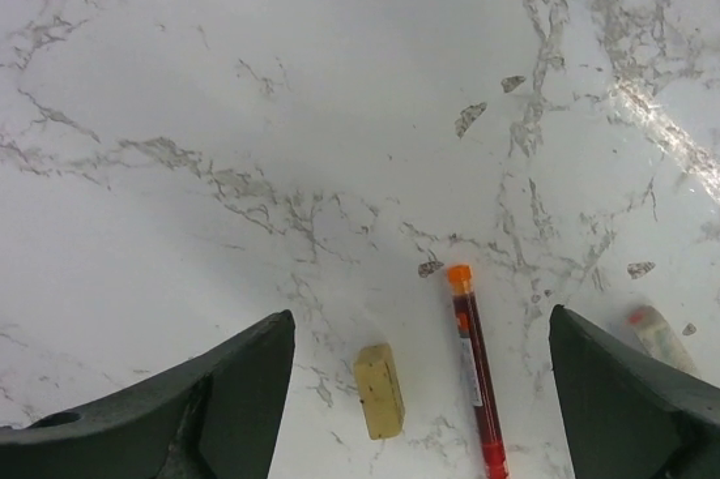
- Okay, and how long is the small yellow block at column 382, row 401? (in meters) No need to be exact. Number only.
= 0.04
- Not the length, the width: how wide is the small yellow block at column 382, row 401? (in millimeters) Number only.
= 17
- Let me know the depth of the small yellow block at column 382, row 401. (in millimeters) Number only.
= 202
